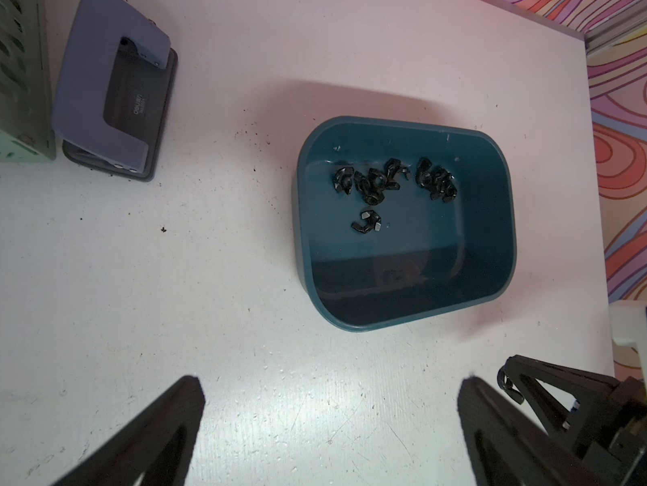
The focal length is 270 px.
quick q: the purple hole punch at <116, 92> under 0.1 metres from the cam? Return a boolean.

False

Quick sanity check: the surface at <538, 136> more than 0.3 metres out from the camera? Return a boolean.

True

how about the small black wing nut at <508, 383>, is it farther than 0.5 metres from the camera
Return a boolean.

False

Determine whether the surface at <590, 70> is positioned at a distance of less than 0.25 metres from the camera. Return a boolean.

False

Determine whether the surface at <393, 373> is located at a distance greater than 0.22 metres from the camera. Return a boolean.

True

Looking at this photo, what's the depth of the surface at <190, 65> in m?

0.238

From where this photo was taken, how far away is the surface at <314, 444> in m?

0.267

